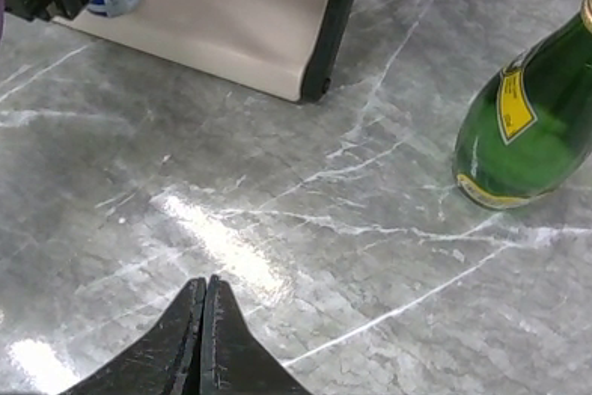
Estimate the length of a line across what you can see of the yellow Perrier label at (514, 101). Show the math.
Real size ≈ 3.5 cm
Edges: (509, 66), (519, 134)
Size in pixels = sqrt((519 - 509)^2 + (134 - 66)^2) = 69 px
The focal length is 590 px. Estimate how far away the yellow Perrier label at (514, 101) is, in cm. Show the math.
Depth = focal length * real size / size in pixels = 590 * 3.5 / 69 = 29.9 cm
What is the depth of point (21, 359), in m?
0.405
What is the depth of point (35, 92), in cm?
46.9
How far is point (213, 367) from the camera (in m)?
0.089
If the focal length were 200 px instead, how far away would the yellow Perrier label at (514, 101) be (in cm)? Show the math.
Depth = focal length * real size / size in pixels = 200 * 3.5 / 69 = 10.1 cm
